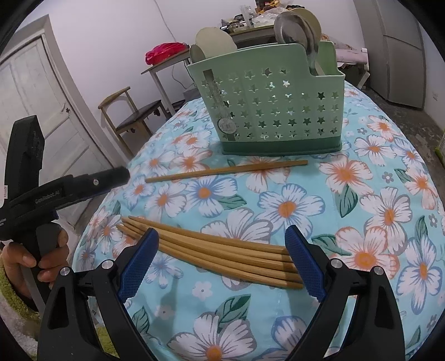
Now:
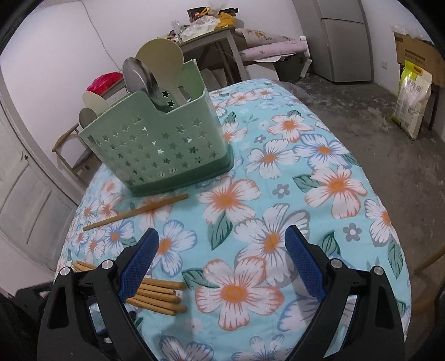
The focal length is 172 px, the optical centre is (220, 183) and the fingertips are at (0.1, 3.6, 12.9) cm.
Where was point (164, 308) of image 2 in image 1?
[290, 281]
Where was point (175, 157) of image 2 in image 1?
[303, 122]
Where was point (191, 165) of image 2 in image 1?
[311, 135]
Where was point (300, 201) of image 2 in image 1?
[403, 188]
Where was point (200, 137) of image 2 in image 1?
[331, 110]
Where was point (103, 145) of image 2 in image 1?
[225, 84]
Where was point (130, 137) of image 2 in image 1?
[266, 85]
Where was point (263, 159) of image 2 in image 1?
[369, 148]
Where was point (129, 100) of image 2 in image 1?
[282, 48]
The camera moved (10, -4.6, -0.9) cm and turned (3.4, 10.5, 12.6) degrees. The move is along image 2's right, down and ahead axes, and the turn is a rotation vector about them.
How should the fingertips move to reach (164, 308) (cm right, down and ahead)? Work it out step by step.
Same point in image 1: (290, 281)
Lens distortion: too large to triangulate
Depth by eye ≈ 12.3 cm
Right of the camera ≈ -5.2 cm
Down from the camera ≈ 11.6 cm
From the fingertips = (right, down, depth) - fingertips = (-5.2, 11.6, 12.3) - (0.1, 3.6, 12.9) = (-5.3, 8.0, -0.6) cm
Between the fingers? no
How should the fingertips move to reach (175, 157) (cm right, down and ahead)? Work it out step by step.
Same point in image 1: (303, 122)
Lens distortion: too large to triangulate
Depth by eye ≈ 20.3 cm
Right of the camera ≈ -5.4 cm
Down from the camera ≈ -3.2 cm
From the fingertips = (right, down, depth) - fingertips = (-5.4, -3.2, 20.3) - (0.1, 3.6, 12.9) = (-5.5, -6.8, 7.4) cm
Between the fingers? no
